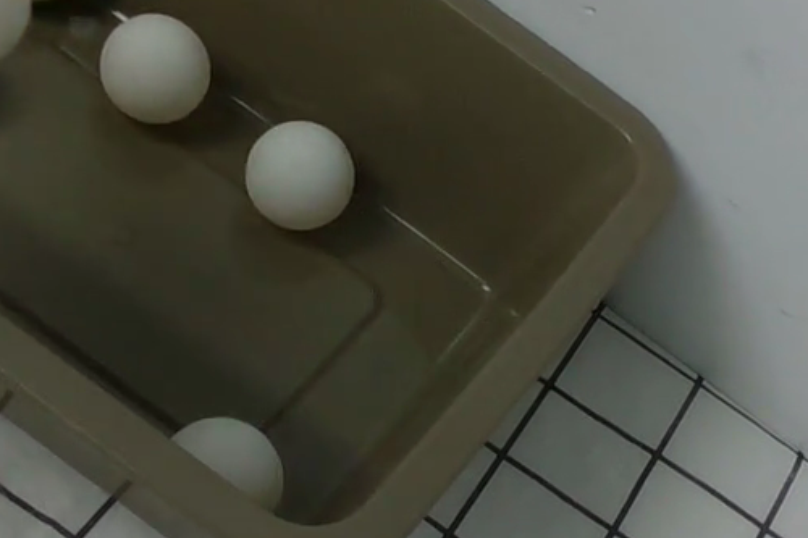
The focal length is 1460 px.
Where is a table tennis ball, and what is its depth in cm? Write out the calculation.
Position in the image: (152, 62)
Edges: (101, 69), (210, 69)
Size in the image = 210 - 101 = 109 px
Physical size: about 4.0 cm
Distance = focal length * physical size / size in the image = 1460 * 4.0 / 109 = 53.6 cm
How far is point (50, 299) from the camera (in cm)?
50.1
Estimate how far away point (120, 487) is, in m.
0.461
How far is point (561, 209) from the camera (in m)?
0.530
